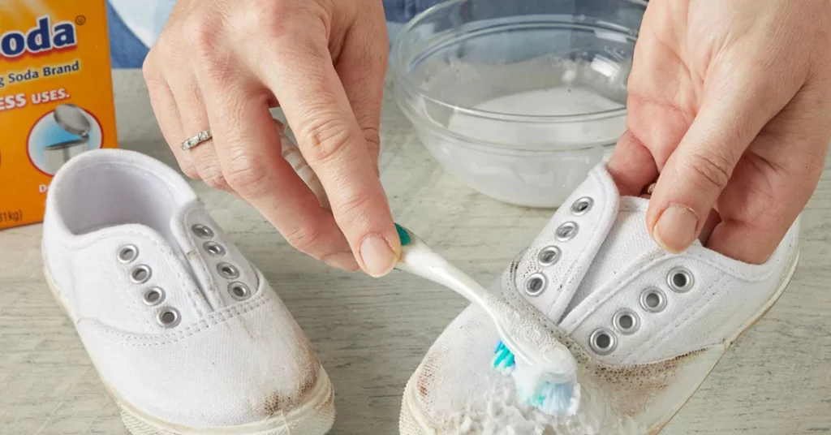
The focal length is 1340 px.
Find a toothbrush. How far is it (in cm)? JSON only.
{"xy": [512, 327], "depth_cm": 46.8}
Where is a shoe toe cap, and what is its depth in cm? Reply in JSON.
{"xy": [210, 368], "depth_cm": 50.2}
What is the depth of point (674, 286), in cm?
49.7
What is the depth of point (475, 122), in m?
0.624
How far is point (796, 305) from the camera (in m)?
0.578
